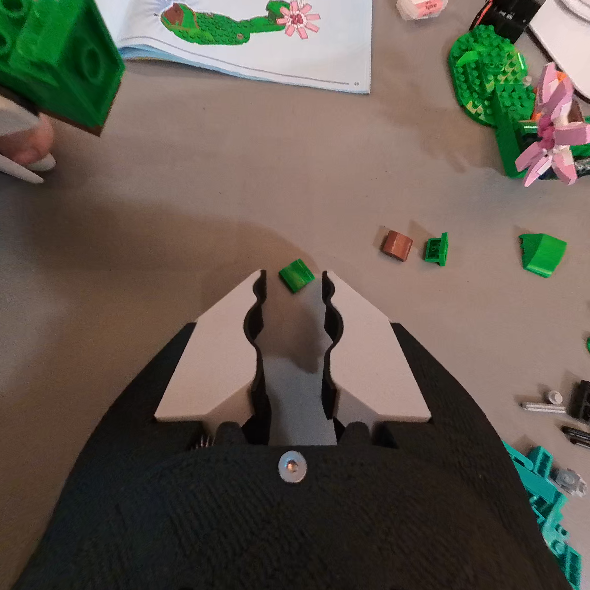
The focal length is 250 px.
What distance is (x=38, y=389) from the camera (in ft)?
0.44

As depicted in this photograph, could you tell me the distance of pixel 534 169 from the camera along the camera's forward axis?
0.15 m

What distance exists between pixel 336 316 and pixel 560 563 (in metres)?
0.18

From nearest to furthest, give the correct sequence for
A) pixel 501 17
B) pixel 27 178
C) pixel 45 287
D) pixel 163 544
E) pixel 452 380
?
pixel 163 544
pixel 452 380
pixel 27 178
pixel 45 287
pixel 501 17

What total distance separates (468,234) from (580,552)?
7.37 inches

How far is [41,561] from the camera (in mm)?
42

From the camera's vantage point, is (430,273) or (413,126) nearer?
(430,273)

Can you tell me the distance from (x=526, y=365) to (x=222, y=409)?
18.6cm

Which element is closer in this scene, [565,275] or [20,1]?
[20,1]

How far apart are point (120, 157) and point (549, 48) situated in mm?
362

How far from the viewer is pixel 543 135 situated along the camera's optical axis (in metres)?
0.14

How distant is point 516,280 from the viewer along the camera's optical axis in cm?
16.7

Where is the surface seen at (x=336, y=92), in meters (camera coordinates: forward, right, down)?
(0.194, 0.032, -0.159)

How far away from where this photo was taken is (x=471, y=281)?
0.540 feet

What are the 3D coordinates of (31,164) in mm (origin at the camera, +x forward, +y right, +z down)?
(147, -156, -77)

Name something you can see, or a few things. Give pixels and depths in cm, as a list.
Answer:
- green slope (542, 253): 16.4 cm
- grey table (191, 191): 16.6 cm
- pink flower (549, 136): 13.5 cm
- small green curved tile (296, 275): 15.3 cm
- green bracket (435, 248): 16.2 cm
- open instruction booklet (255, 48): 19.6 cm

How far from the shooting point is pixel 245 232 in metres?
0.16

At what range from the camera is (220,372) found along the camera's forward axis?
0.07 meters
